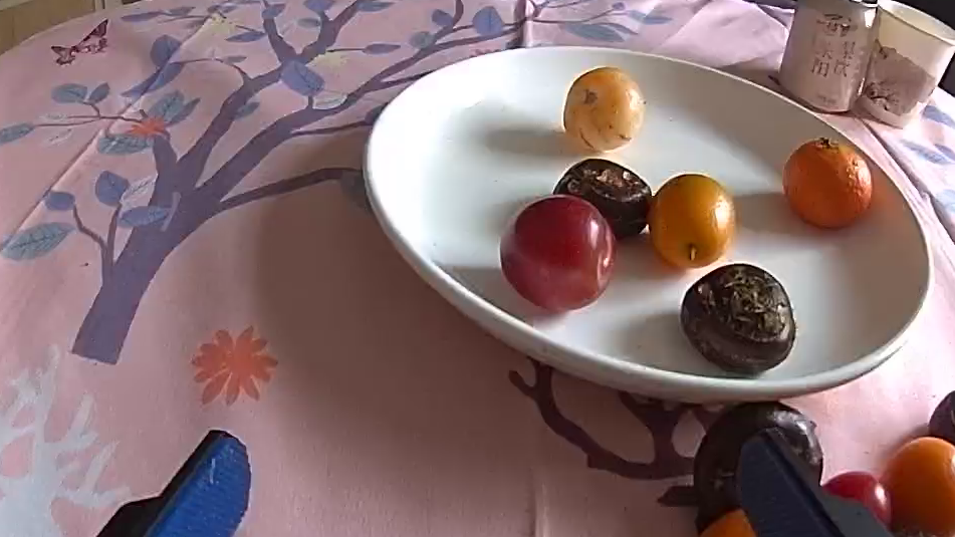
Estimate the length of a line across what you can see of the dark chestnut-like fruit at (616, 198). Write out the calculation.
True size ≈ 3.9 cm
Edge pixels: (572, 166), (646, 220)
Size in pixels = √((646 - 572)² + (220 - 166)²) = 92 px
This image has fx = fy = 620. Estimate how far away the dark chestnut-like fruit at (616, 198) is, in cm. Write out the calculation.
Depth = focal length · true size / size in pixels = 620 · 3.9 / 92 = 26.3 cm
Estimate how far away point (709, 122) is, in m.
0.345
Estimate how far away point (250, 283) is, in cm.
23.6
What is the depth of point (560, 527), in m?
0.170
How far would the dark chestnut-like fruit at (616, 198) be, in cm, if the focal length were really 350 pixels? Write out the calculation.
Depth = focal length · true size / size in pixels = 350 · 3.9 / 92 = 14.8 cm
